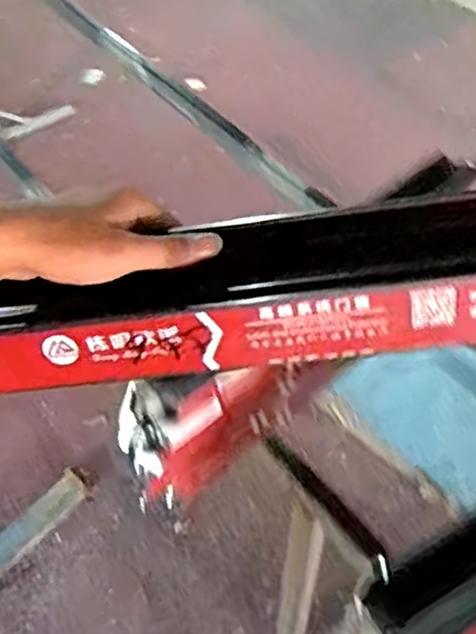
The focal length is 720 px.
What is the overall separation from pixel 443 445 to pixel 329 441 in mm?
293

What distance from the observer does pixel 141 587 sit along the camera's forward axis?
1.615 meters

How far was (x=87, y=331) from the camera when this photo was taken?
462 millimetres

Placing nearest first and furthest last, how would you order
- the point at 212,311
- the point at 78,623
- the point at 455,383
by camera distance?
the point at 212,311 → the point at 78,623 → the point at 455,383

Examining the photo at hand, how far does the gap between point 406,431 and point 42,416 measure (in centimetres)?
100.2

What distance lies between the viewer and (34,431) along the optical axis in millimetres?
2039

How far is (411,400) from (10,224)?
1.549 meters

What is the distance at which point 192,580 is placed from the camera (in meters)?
1.598

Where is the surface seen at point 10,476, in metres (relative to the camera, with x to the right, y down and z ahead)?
(-0.627, 0.441, 2.013)

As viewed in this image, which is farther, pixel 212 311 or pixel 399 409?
pixel 399 409

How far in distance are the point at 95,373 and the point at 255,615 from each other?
1.197 metres

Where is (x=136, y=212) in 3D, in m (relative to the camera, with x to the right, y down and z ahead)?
(-0.067, -0.070, 0.481)

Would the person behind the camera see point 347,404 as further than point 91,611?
Yes

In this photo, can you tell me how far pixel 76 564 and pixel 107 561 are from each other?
6.8cm

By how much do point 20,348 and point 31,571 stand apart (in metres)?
1.346

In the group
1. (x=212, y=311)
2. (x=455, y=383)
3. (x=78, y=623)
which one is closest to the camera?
(x=212, y=311)

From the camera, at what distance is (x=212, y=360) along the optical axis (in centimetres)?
46.4

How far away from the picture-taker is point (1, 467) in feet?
6.644

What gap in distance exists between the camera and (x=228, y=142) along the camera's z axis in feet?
4.654

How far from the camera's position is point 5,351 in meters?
0.472

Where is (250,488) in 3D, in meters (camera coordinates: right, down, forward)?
(0.031, 0.398, 1.677)

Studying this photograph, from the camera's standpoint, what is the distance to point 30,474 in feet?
6.594

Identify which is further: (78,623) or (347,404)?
(347,404)
